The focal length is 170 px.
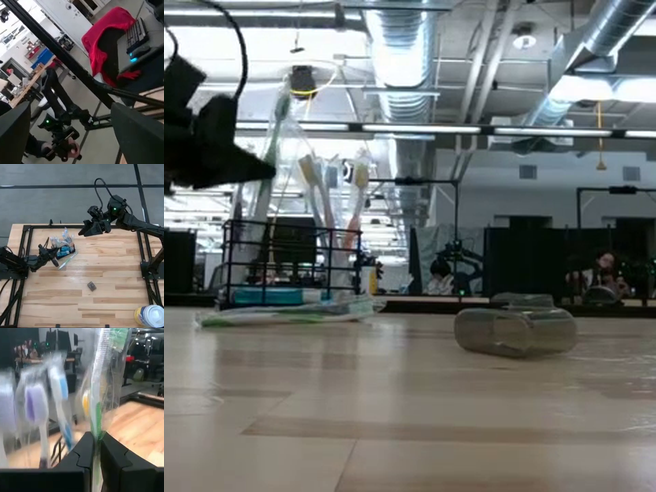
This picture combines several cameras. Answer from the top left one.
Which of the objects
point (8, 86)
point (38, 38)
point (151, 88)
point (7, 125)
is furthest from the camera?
point (8, 86)

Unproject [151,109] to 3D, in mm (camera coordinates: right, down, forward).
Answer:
(278, 112, 737)

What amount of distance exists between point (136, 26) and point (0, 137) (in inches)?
55.18

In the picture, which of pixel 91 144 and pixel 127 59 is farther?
pixel 91 144

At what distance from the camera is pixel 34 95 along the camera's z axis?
348.2cm

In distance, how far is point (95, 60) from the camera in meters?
1.615

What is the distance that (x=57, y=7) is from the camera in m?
4.175

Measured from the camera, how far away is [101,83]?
0.696 m

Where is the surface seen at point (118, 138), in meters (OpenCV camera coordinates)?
(0.020, 0.032, 0.099)

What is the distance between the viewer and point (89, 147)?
2.312m

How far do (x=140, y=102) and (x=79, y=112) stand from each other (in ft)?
1.152

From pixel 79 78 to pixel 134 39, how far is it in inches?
25.85

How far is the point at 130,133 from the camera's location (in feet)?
0.288

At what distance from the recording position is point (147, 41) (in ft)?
3.527

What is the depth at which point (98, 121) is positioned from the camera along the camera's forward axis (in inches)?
36.67

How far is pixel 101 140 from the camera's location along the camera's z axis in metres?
2.237

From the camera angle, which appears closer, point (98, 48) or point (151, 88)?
point (151, 88)

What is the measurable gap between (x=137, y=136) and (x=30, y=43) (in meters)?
5.117

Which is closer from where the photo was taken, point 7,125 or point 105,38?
point 7,125

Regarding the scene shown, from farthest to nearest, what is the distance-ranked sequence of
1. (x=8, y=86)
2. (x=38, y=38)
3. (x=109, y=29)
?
(x=8, y=86) → (x=109, y=29) → (x=38, y=38)

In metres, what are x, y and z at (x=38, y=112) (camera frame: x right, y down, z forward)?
(-0.859, 0.610, 3.245)

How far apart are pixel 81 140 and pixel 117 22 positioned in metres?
1.739

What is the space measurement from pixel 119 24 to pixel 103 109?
1483 mm
